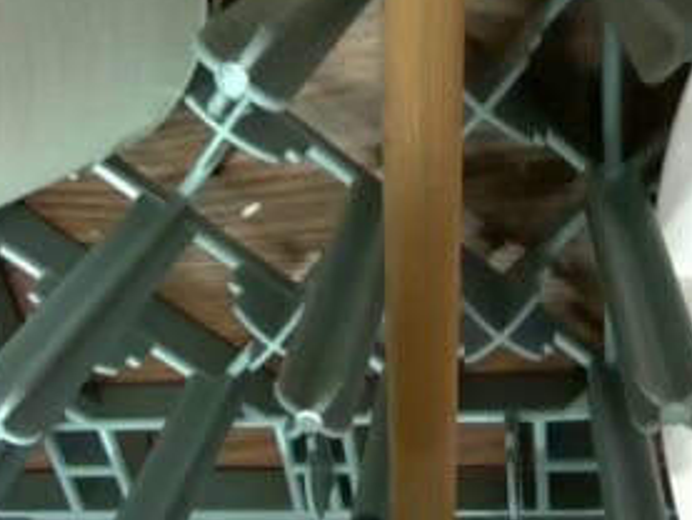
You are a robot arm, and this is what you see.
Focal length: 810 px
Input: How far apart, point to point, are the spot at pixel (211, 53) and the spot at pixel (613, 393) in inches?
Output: 5.3
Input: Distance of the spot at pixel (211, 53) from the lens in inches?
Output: 3.8
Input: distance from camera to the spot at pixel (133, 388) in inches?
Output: 9.6
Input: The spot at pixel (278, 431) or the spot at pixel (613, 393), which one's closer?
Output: spot at pixel (613, 393)
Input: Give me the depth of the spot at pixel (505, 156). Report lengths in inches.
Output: 7.7
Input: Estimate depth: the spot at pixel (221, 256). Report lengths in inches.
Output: 8.0
